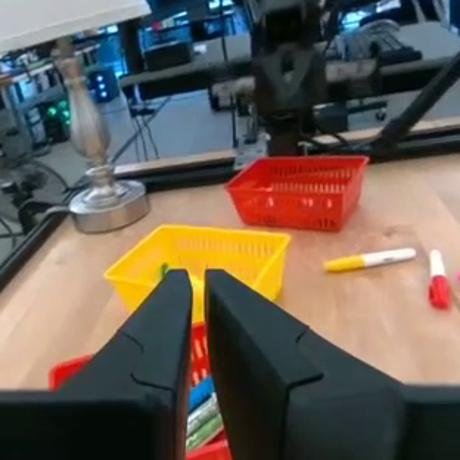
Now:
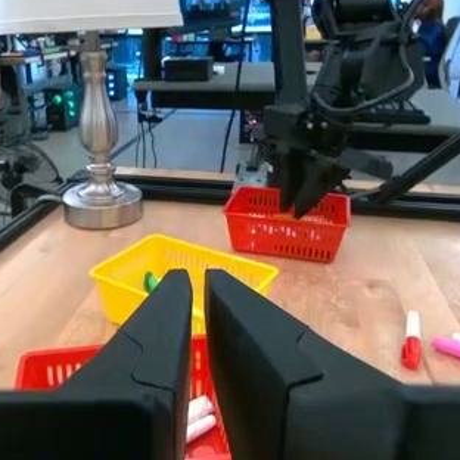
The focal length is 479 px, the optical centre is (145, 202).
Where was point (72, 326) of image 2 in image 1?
[99, 331]
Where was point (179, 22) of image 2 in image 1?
[146, 11]
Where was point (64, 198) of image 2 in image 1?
[70, 207]
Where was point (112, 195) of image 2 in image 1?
[117, 194]
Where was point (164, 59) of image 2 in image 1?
[144, 50]
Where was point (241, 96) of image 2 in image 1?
[226, 71]
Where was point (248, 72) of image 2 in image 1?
[231, 46]
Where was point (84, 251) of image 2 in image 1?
[99, 254]
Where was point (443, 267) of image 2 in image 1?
[458, 200]
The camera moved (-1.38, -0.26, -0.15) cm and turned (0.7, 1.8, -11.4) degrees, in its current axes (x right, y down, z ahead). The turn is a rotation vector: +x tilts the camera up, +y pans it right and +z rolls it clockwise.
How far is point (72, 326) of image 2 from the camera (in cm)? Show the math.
Same point in image 1: (99, 331)
Lens distortion: small
Corrected for the turn = (99, 331) rotated by (-0.7, -1.8, 11.4) degrees = (58, 325)
Shift in x = 58 - 72 = -14 px
Pixels from centre = 58 - 145 = -87 px
Depth = (focal length * move right - pixels from centre * move ahead) / shift = (479 * (-1.38) - (-87) * (-0.15)) / (-14) = (-661.02 - 13.05) / (-14) = -674.07 / (-14) = 48.1 cm
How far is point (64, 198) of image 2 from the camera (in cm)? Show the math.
Same point in image 1: (70, 207)
Lens distortion: small
Corrected for the turn = (70, 207) rotated by (-0.7, -1.8, 11.4) degrees = (55, 196)
Shift in x = 55 - 64 = -9 px, too small to triangulate
Depth: about 75.0 cm
